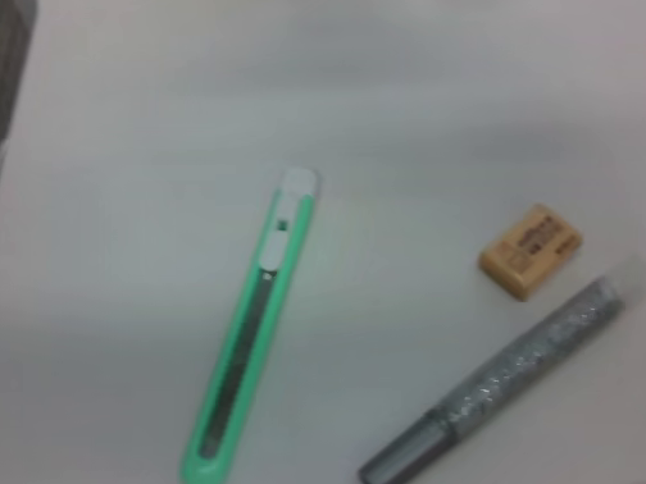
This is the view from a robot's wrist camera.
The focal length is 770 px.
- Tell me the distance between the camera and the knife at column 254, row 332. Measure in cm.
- around 27.8 cm
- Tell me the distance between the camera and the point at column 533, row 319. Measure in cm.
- around 28.4 cm
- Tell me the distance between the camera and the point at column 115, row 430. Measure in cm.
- around 26.5 cm
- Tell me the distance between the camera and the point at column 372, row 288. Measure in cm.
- around 29.2 cm
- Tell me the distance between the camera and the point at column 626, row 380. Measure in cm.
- around 27.1 cm
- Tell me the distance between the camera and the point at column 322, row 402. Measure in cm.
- around 26.9 cm
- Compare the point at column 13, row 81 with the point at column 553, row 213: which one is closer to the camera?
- the point at column 553, row 213
